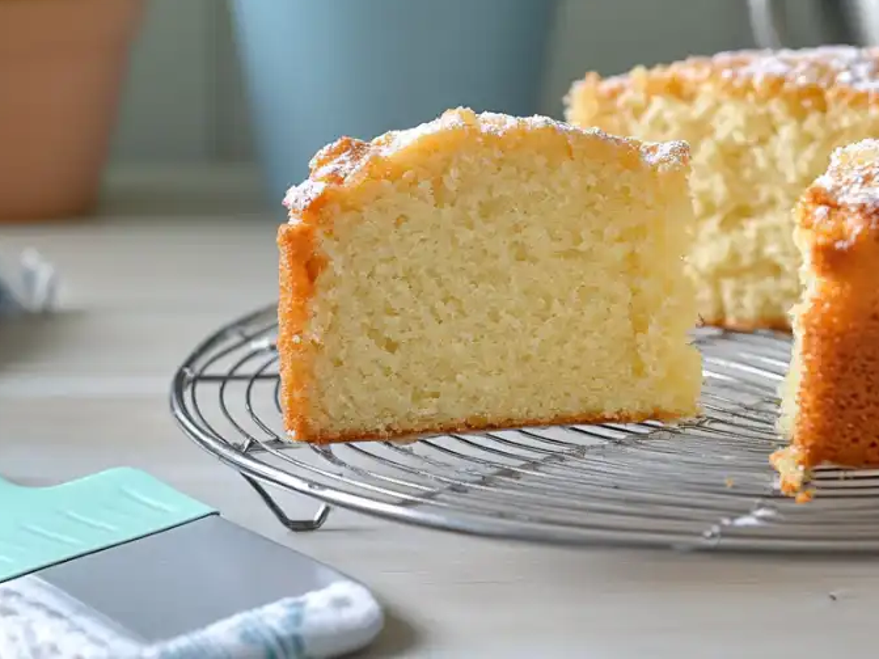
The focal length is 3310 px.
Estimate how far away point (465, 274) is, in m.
0.92
